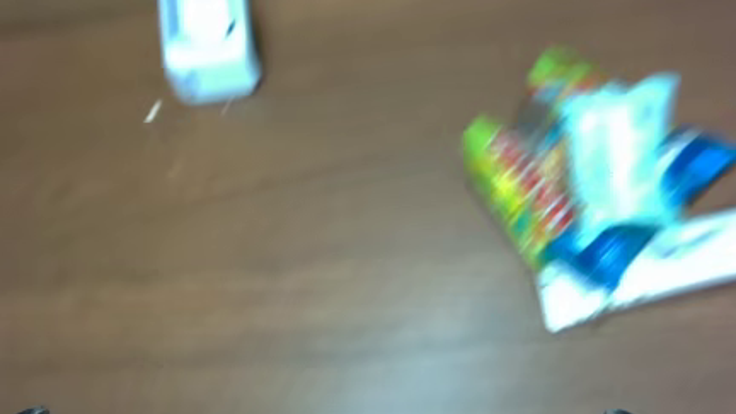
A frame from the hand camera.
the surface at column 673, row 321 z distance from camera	17.7 in.
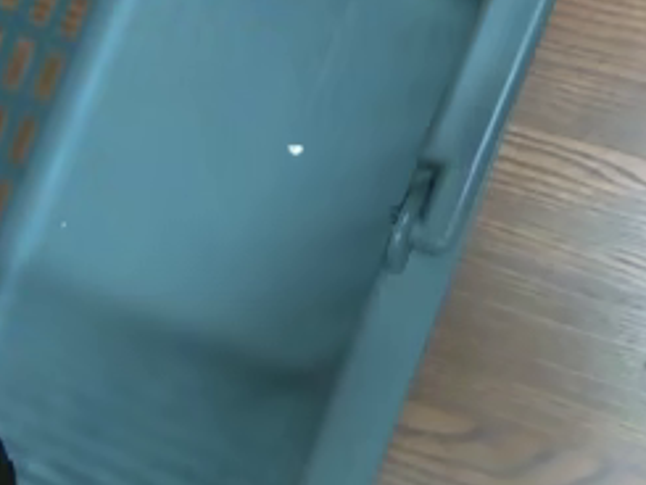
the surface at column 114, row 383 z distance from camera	19.5 in.
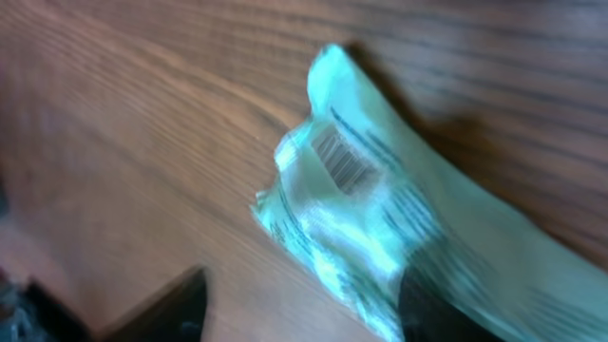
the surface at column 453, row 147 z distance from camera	4.2 in.
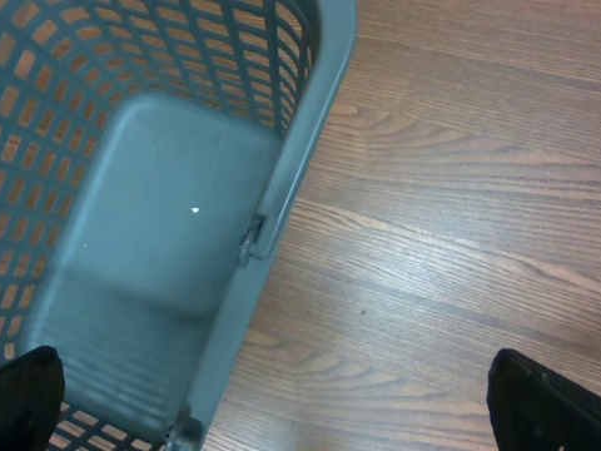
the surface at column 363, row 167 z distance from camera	18.9 in.
